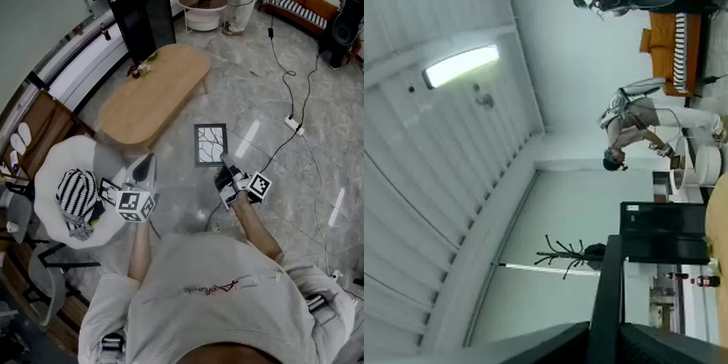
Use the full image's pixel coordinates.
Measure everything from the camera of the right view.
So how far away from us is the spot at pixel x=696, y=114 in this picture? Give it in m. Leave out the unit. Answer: 1.500
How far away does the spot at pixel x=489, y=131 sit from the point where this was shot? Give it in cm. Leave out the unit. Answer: 291.1
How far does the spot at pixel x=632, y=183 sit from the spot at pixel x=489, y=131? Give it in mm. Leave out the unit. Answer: 2135
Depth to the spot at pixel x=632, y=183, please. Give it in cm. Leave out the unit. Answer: 253.2
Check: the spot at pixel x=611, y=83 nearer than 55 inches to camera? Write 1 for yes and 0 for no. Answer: 0
